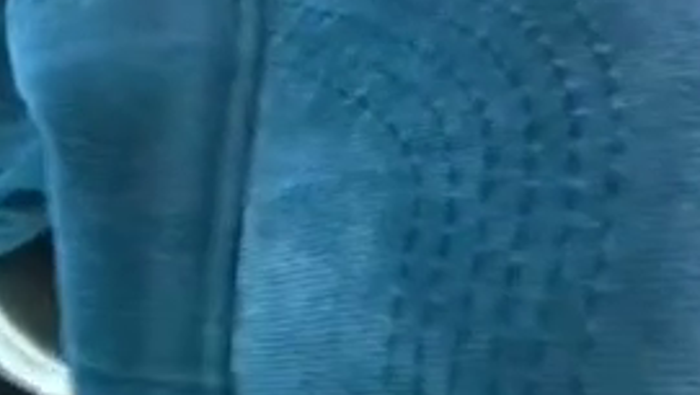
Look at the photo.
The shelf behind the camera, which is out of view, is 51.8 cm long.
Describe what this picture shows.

It is a blurry close-up of blue ribbed fabric with curved rows of stitching beside a smoother raised band, and a bright curved edge in the lower left corner.

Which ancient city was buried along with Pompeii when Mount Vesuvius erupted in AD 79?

Herculaneum

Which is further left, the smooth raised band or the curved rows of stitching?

The smooth raised band

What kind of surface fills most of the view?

Blue ribbed fabric

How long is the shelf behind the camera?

51.8 cm

Range to the ribbed blue brim located at 486,352?

The camera is 94 mm from the ribbed blue brim located at 486,352.

